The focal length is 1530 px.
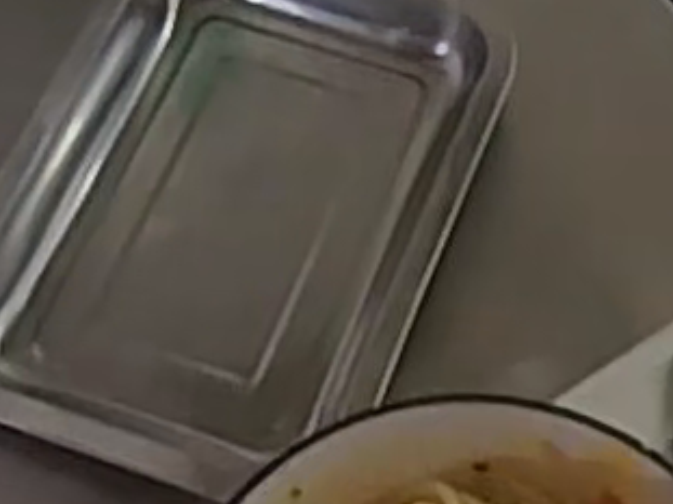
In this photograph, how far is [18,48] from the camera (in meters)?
0.952

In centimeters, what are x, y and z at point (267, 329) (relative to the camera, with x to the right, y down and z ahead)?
(-2.9, 3.3, 65.3)

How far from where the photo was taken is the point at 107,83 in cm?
69.6

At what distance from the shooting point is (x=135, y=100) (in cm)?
70.2

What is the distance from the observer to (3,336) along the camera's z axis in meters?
0.635

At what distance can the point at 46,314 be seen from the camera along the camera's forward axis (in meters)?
0.647

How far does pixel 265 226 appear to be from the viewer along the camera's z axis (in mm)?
677

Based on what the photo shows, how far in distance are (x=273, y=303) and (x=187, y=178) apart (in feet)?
0.246

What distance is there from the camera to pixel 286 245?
2.204 ft

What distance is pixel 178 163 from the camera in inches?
27.32

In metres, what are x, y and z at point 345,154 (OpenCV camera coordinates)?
(0.004, -0.044, 0.690)

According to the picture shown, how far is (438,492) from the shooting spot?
0.382m

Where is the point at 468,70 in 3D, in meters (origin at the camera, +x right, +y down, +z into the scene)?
(0.059, -0.081, 0.680)
